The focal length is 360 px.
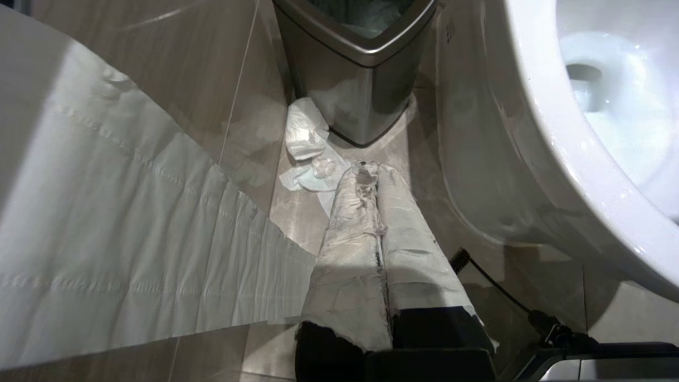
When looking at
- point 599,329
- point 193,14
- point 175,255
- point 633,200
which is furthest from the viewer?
point 599,329

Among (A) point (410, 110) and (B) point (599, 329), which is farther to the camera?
(A) point (410, 110)

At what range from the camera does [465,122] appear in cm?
64.2

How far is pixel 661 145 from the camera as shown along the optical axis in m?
0.47

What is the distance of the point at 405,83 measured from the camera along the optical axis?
0.66 m

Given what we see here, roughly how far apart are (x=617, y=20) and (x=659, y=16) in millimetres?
43

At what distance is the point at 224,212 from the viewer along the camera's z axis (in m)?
0.24

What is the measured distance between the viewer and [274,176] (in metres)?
0.73

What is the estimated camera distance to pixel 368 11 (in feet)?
2.09

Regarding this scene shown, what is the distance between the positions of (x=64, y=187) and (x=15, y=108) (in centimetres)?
2.6

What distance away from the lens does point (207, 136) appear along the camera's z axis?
0.42 metres

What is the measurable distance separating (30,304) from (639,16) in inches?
25.98

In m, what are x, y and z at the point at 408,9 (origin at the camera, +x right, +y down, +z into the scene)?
(0.107, -0.282, 0.561)

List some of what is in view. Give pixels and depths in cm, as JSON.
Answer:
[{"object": "steel bin", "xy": [359, 59], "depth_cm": 50.0}]

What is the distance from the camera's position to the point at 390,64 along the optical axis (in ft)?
1.75

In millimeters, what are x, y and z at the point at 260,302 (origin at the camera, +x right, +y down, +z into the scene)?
(-75, 107, 343)

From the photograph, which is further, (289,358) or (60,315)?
(289,358)

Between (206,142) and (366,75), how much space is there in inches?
9.83
